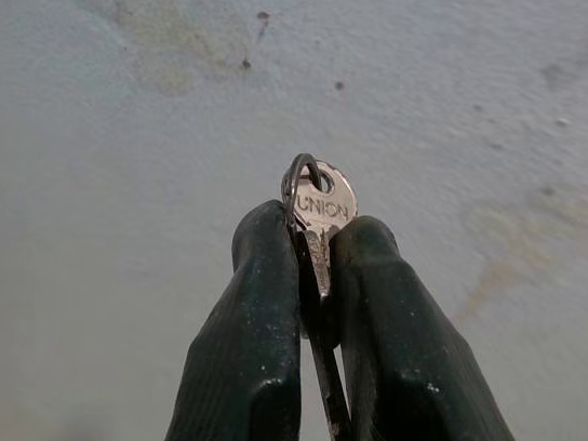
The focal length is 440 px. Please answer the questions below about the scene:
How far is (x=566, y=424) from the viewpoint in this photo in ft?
0.878

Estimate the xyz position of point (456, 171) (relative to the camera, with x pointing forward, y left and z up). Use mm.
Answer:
(232, -87, 26)

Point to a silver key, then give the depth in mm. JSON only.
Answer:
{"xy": [320, 216], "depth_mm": 97}

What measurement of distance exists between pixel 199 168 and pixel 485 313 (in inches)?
7.83

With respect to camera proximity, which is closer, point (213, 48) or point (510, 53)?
point (510, 53)

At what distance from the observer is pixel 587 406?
258mm

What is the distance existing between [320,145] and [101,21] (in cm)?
15.4

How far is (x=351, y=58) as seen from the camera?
226 millimetres

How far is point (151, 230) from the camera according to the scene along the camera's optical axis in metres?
0.313

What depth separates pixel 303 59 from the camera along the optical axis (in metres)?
0.234

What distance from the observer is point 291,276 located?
0.074 metres

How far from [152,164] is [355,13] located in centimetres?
16.0

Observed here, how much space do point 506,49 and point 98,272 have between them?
320mm

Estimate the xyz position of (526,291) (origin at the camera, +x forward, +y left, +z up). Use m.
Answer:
(0.245, -0.132, -0.040)

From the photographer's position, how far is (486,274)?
24.9cm

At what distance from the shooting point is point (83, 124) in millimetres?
295

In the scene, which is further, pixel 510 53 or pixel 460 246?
pixel 460 246

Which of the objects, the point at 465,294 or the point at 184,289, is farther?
the point at 184,289
